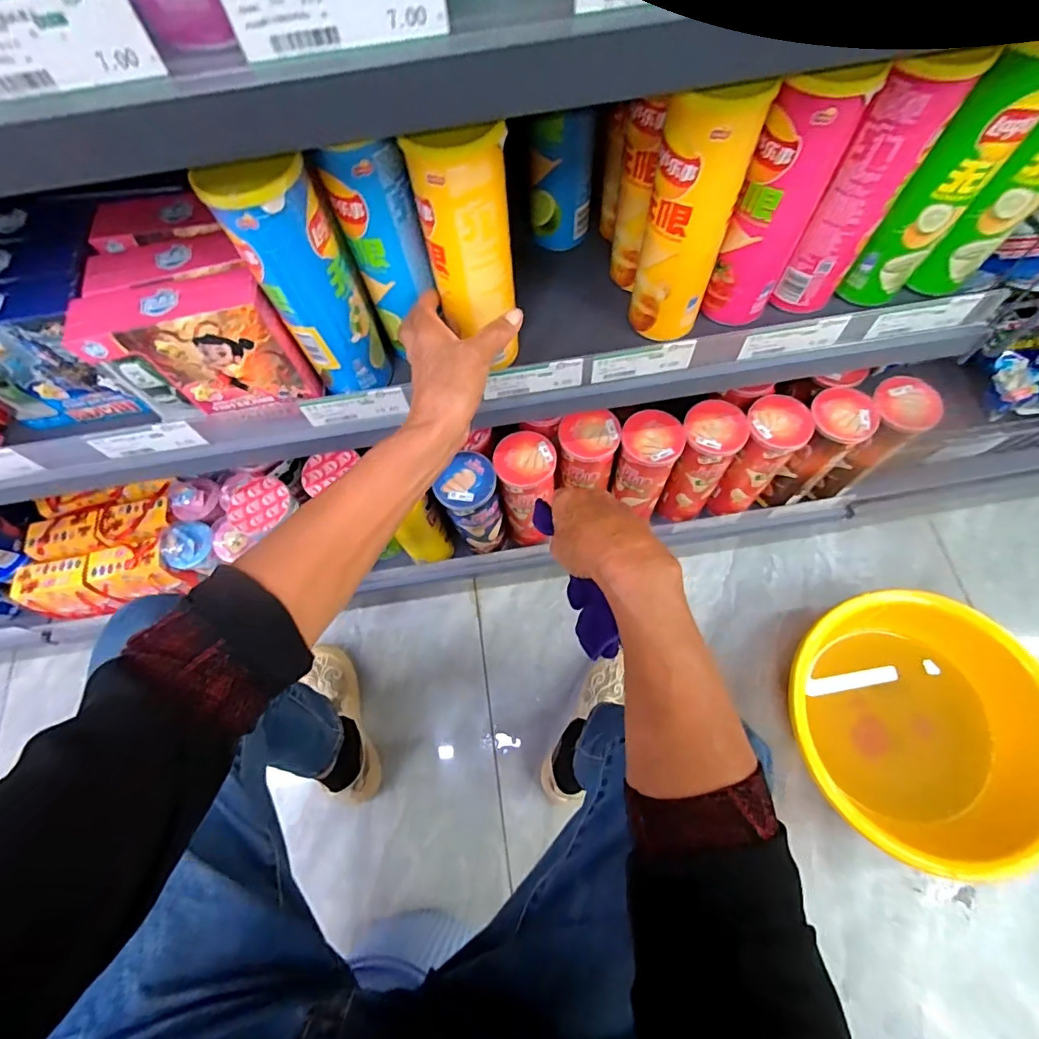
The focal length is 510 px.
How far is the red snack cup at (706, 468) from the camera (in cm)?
65.2
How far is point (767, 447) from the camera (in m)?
0.62
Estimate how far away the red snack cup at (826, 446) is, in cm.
64.6
